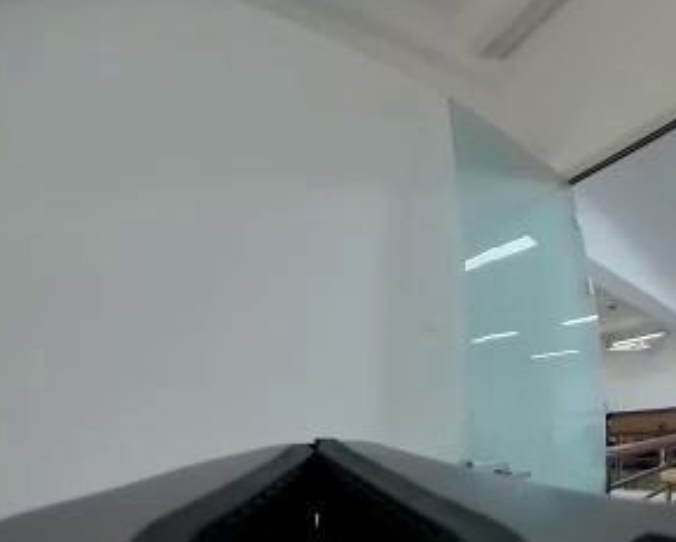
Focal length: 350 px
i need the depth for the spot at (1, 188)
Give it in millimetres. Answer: 626
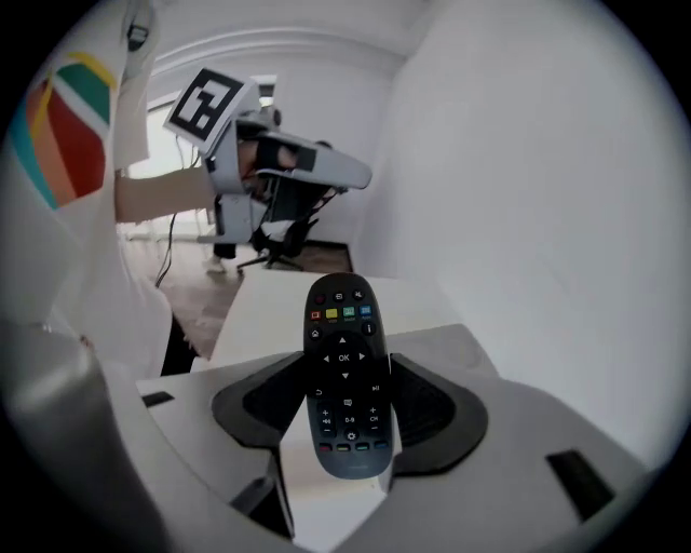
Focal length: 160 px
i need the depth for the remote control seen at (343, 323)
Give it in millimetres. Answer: 94
